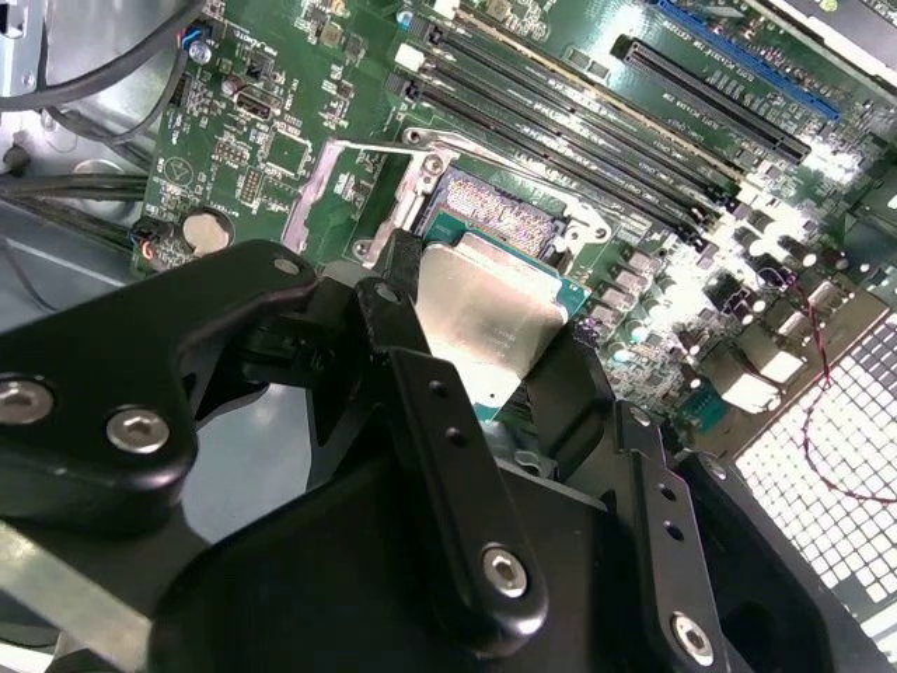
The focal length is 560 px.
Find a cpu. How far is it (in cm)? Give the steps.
Pixel: (485, 314)
Edge pixels: (420, 260), (540, 355)
Size in the image = √((540 − 420)² + (355 − 260)²) = 153 px
Real size ≈ 4.3 cm
Depth = focal length × real size ÷ size in the image = 560 × 4.3 ÷ 153 = 15.7 cm
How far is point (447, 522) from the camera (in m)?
0.066
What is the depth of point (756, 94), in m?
0.219
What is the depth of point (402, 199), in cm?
23.9
